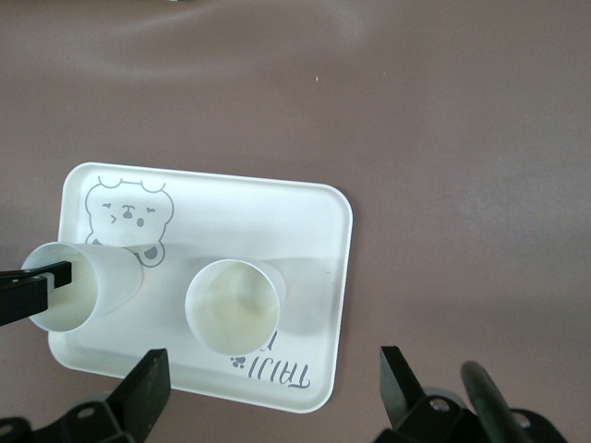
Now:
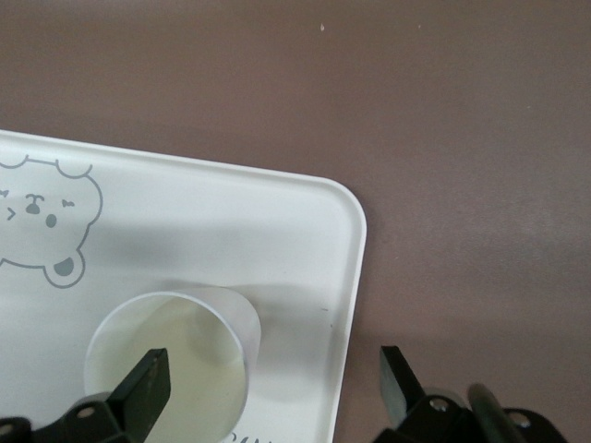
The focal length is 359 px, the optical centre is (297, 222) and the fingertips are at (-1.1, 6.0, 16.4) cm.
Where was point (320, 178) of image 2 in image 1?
[320, 184]
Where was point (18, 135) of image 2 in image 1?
[114, 165]
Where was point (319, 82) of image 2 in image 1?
[317, 117]
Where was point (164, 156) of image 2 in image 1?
[213, 174]
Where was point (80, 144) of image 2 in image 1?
[155, 169]
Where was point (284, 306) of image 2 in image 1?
[301, 272]
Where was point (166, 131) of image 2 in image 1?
[213, 157]
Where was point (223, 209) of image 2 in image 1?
[256, 209]
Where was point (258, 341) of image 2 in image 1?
[284, 296]
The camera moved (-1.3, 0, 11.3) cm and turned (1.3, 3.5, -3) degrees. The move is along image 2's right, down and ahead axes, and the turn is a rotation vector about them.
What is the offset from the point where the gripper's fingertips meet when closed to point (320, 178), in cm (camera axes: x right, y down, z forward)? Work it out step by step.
Same point in image 1: (320, 184)
Lens distortion: small, but the parallax is too slight for a reliable depth
Estimated depth ≈ 23.1 cm
Right of the camera = (x − centre x) × depth / focal length = (320 − 297) × 23.1 / 359 = 1.5 cm
Down from the camera = (y − centre y) × depth / focal length = (178 − 222) × 23.1 / 359 = -2.8 cm
Offset = (right, down, depth) − fingertips = (1.5, -2.8, 23.1) − (-1.1, 6.0, 16.4) = (2.6, -8.8, 6.7) cm
Between the fingers? no
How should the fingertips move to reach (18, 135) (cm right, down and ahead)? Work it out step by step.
Same point in image 1: (114, 165)
Lens distortion: small
Corrected for the turn = (114, 165) rotated by (-1.3, -3.5, 3) degrees = (89, 161)
Shift in x = 89 − 18 = 71 px
Pixels from centre = 89 − 297 = -208 px
Depth = (focal length × move right − pixels from centre × move ahead) / shift = (359 × (-1.3) − (-208) × 11.3) / 71 = (-466.7 − (-2350.4)) / 71 = 1883.7 / 71 = 26.5 cm
Right of the camera ≈ -20.9 cm
Down from the camera ≈ -6.6 cm
Offset = (right, down, depth) − fingertips = (-20.9, -6.6, 26.5) − (-1.1, 6.0, 16.4) = (-19.8, -12.6, 10.1) cm
Between the fingers? no
